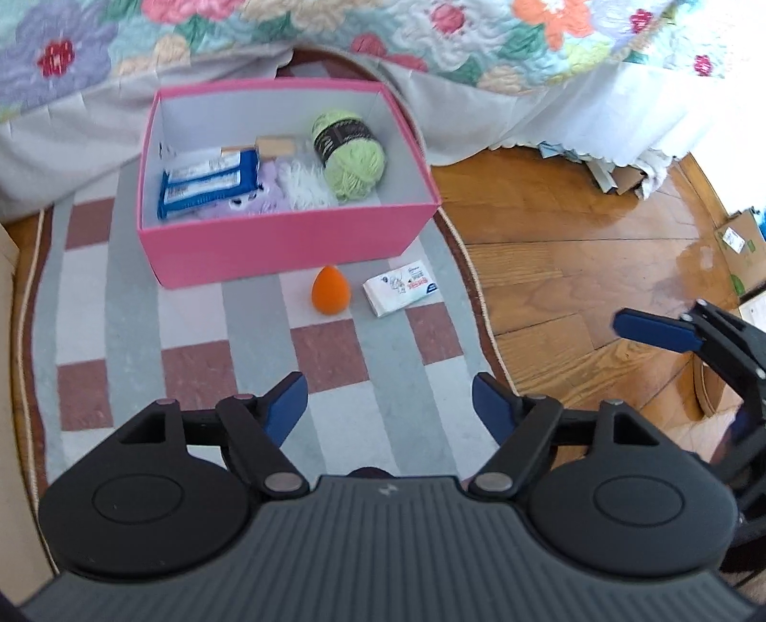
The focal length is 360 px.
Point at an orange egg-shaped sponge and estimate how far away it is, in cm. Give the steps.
Location: (331, 290)
Opposite edges: (310, 290), (350, 290)
Size in pixels = 350 - 310 = 40 px
Real size ≈ 4.1 cm
Depth = focal length × real size / size in pixels = 360 × 4.1 / 40 = 36.9 cm
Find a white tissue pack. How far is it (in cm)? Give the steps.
Location: (400, 287)
Opposite edges: (392, 270), (408, 305)
Size in pixels = √((408 - 392)² + (305 - 270)²) = 38 px
Real size ≈ 4.4 cm
Depth = focal length × real size / size in pixels = 360 × 4.4 / 38 = 41.7 cm
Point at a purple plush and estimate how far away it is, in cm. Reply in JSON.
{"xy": [268, 199], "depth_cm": 36.8}
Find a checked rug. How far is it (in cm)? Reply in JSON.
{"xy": [201, 330], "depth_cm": 32.7}
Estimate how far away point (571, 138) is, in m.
0.606
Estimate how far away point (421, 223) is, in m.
0.377
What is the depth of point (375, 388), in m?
0.368
